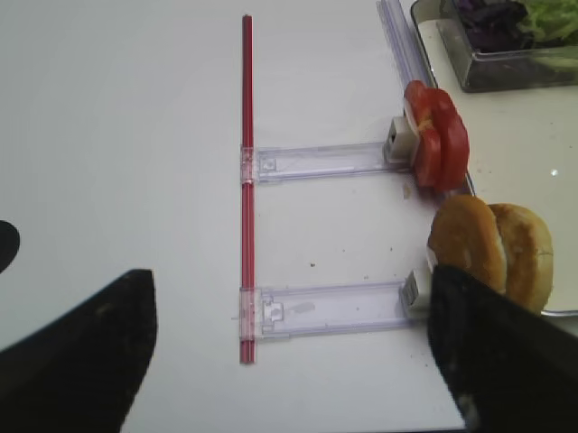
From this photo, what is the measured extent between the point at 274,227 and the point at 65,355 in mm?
295

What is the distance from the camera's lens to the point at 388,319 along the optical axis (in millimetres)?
324

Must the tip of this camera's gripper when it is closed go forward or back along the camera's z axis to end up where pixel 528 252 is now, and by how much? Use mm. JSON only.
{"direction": "forward", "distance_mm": 144}

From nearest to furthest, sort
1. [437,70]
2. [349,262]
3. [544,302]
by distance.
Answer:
[544,302], [349,262], [437,70]

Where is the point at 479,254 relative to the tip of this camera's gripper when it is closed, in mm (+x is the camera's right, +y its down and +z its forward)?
(109, 6, 139)

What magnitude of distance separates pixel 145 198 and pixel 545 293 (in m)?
0.311

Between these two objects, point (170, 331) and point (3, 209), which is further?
point (3, 209)

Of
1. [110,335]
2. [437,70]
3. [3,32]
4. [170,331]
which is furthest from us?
[3,32]

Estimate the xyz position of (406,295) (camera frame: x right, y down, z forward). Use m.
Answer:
(0.084, 0.071, 0.318)

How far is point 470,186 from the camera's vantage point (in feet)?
1.228

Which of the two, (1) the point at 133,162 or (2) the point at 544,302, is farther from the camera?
(1) the point at 133,162

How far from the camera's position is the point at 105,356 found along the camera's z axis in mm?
92

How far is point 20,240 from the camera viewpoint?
1.231ft

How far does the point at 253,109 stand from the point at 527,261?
0.930 feet

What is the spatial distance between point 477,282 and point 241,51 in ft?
1.447

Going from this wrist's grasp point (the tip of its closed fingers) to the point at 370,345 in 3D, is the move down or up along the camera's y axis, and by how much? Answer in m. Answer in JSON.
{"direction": "down", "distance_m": 0.079}

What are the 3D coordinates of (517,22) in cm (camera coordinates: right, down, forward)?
(23.0, -17.6, 45.1)

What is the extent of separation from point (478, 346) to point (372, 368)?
231mm

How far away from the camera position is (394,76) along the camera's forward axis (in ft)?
1.515

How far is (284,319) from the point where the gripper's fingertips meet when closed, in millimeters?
217

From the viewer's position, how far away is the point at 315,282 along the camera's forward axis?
343 mm

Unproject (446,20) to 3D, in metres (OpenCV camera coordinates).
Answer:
(0.167, -0.187, 0.475)

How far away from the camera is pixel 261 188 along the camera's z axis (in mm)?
393

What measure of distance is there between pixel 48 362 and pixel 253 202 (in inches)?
12.34

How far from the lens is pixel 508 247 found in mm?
281

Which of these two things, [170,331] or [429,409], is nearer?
[429,409]

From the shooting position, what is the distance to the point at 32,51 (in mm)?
510
